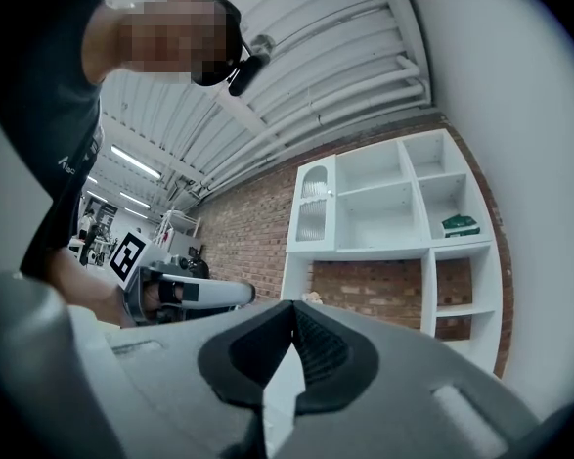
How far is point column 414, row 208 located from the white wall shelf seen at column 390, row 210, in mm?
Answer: Straight line: 201 millimetres.
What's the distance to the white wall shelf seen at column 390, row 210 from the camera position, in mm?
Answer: The white wall shelf seen at column 390, row 210 sits about 800 millimetres away.
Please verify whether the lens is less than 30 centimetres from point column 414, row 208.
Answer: no
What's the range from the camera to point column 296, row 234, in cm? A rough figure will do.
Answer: 88 centimetres or so.
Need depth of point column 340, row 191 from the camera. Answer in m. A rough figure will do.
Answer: Point column 340, row 191 sits about 0.86 metres away.
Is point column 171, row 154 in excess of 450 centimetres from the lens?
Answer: no
